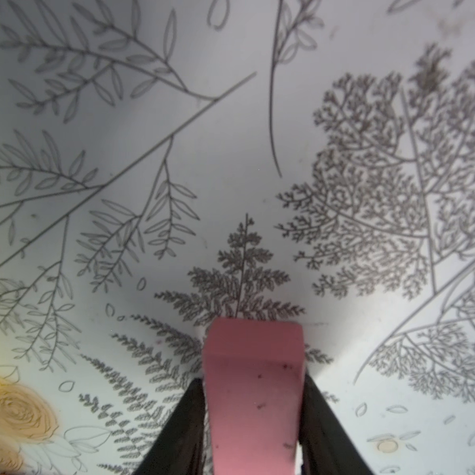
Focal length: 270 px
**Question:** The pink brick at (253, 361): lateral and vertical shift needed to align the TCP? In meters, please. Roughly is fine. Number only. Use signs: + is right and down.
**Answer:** 0.00, -0.02

